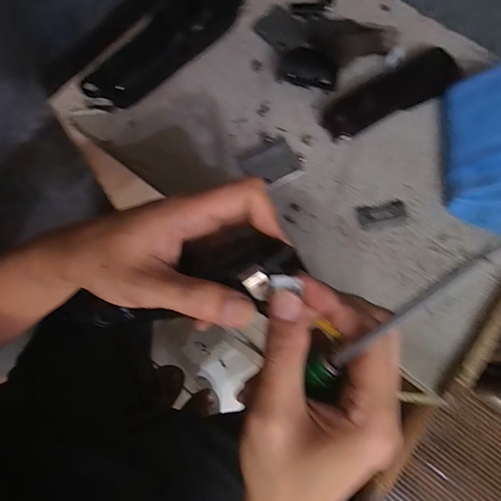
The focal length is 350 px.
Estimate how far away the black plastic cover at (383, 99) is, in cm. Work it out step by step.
Edge pixels: (325, 129), (454, 59)
Physical size ≈ 12.9 cm
Apparent size = √((454 - 325)² + (129 - 59)²) = 147 px
Depth = focal length × physical size / apparent size = 350 × 12.9 / 147 = 30.7 cm
